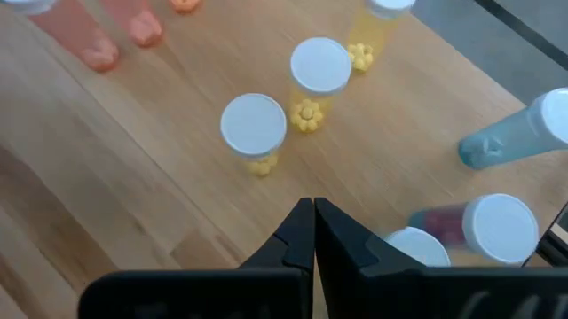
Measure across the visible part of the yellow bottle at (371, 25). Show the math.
True size ≈ 2.1 cm
Endpoints: (356, 16), (388, 36)
Size in the image = √((388 − 356)² + (36 − 16)²) = 38 px
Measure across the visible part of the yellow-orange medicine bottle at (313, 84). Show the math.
True size ≈ 2.2 cm
Endpoints: (292, 84), (344, 86)
Size in the image = √((344 − 292)² + (86 − 84)²) = 52 px
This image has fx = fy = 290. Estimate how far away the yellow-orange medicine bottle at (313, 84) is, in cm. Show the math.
Depth = focal length × true size / size in the image = 290 × 2.2 / 52 = 12.3 cm
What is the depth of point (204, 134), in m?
0.177
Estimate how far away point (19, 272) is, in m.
0.284
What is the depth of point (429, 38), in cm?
19.9
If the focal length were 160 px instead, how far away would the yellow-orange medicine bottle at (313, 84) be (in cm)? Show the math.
Depth = focal length × true size / size in the image = 160 × 2.2 / 52 = 6.8 cm
